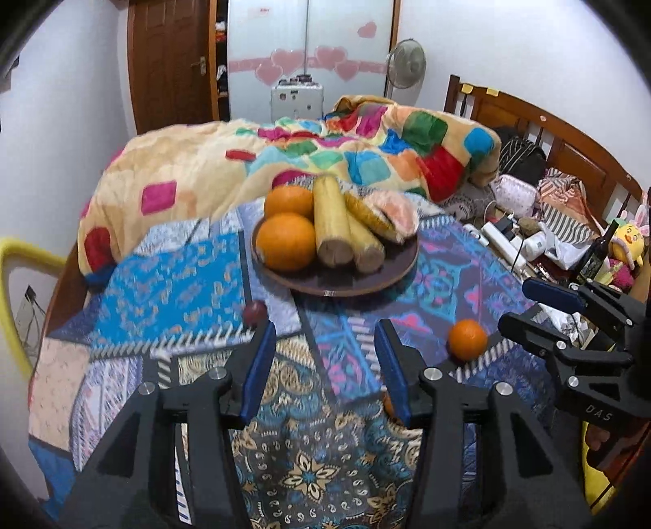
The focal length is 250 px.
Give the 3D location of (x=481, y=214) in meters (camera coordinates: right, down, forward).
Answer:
(0.515, -0.159, 0.706)

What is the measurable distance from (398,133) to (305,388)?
0.800 meters

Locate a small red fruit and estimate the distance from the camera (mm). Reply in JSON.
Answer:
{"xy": [254, 312], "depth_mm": 210}

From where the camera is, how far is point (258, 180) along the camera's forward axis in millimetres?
458

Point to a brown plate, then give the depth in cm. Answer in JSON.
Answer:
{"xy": [346, 285], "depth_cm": 23.9}

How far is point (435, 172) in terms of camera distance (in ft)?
1.991

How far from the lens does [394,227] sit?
10.68 inches

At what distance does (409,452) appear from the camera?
0.425 feet

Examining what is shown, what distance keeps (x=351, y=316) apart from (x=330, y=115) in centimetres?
113.4

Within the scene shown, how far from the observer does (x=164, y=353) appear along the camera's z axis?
0.600ft

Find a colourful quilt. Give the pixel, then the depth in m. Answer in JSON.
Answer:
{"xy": [325, 159], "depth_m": 0.581}

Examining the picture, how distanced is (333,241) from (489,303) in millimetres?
189

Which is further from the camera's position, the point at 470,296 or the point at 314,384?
the point at 470,296

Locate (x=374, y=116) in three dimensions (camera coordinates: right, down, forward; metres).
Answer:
(0.179, -0.537, 0.799)

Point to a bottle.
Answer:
[598, 252]

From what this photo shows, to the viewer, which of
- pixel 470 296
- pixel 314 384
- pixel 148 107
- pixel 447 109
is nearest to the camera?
pixel 314 384

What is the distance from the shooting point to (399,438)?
0.139 m

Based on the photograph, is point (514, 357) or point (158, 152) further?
point (158, 152)

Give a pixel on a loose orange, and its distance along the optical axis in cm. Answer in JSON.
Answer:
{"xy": [467, 339], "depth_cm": 17.2}

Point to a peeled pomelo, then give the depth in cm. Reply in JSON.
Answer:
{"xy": [396, 214], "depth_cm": 28.8}

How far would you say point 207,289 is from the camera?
24.2 centimetres

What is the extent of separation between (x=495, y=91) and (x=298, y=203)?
59.71 inches

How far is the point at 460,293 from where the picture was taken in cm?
24.6
